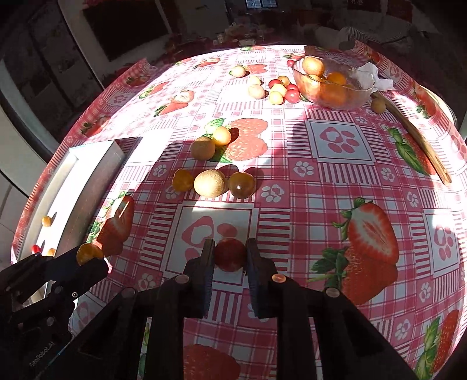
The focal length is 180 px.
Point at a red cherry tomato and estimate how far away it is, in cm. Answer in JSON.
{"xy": [292, 95], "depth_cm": 20.2}
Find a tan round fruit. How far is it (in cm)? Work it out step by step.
Pixel: (210, 182)
Edge pixels: (194, 183), (226, 183)
Apparent size = 226 - 194 = 32 px
Actual size ~ 2.7 cm
Depth = focal length * actual size / apparent size = 180 * 2.7 / 32 = 15.2 cm
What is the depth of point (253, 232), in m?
0.136
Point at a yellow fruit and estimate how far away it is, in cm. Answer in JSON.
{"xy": [221, 136], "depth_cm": 18.0}
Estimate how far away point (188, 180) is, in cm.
16.2
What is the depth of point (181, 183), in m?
0.162
